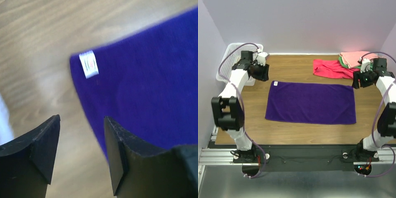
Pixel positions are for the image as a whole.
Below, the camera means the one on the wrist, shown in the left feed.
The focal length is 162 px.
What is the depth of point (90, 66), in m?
0.268
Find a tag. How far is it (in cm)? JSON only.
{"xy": [88, 64], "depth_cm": 26.7}
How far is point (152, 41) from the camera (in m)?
0.268
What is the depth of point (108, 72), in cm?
27.1
